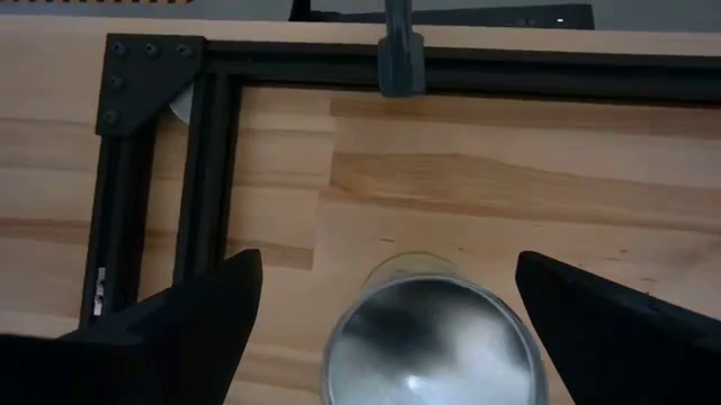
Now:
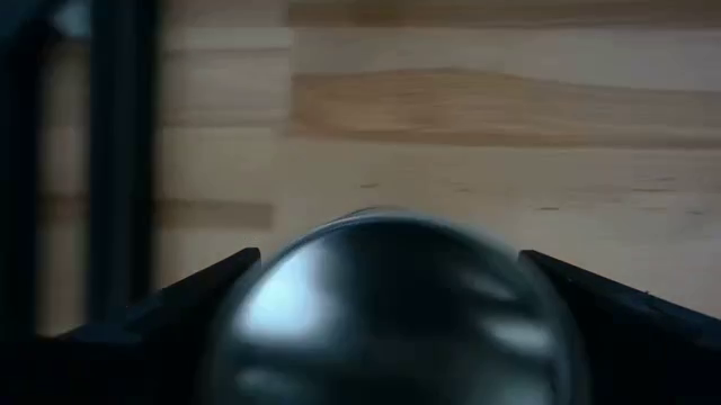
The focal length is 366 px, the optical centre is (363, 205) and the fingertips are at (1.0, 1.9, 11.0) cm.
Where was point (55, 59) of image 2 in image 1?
[166, 131]
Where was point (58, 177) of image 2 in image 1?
[158, 217]
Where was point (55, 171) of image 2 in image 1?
[157, 212]
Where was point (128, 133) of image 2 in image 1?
[213, 190]
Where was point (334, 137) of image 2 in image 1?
[361, 201]
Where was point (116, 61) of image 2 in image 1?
[210, 138]
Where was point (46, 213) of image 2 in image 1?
[148, 243]
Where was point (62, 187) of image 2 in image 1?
[161, 225]
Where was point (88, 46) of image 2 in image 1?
[190, 124]
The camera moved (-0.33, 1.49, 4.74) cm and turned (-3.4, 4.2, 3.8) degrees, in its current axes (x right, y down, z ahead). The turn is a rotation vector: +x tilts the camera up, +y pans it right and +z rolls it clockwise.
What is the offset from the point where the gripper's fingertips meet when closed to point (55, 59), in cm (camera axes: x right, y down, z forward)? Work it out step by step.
Same point in image 1: (166, 131)
Lens distortion: small
Without the rotation = (166, 131) rotated by (3.4, -4.2, -3.8) degrees = (121, 119)
Shift in x = 121 - 55 = 66 px
Pixels from centre = 121 - 363 = -242 px
Depth = (focal length × move right - pixels from centre × move ahead) / shift = (366 × (-0.33) - (-242) × 4.74) / 66 = (-120.78 - (-1147.08)) / 66 = 1026.3 / 66 = 15.5 cm
Right of the camera ≈ -13.2 cm
Down from the camera ≈ -6.4 cm
From the fingertips = (right, down, depth) - fingertips = (-13.2, -6.4, 15.5) - (1.0, 1.9, 11.0) = (-14.2, -8.3, 4.5) cm
If I closed now, would that point be between the fingertips? no
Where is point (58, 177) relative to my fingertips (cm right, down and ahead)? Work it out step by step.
Same point in image 1: (158, 217)
Lens distortion: small
Without the rotation = (158, 217) rotated by (3.4, -4.2, -3.8) degrees = (122, 210)
Shift in x = 122 - 58 = 64 px
Pixels from centre = 122 - 363 = -241 px
Depth = (focal length × move right - pixels from centre × move ahead) / shift = (366 × (-0.33) - (-241) × 4.74) / 64 = (-120.78 - (-1142.34)) / 64 = 1021.56 / 64 = 16.0 cm
Right of the camera ≈ -13.6 cm
Down from the camera ≈ -1.3 cm
From the fingertips = (right, down, depth) - fingertips = (-13.6, -1.3, 16.0) - (1.0, 1.9, 11.0) = (-14.6, -3.2, 5.0) cm
If I closed now, would that point be between the fingertips? no
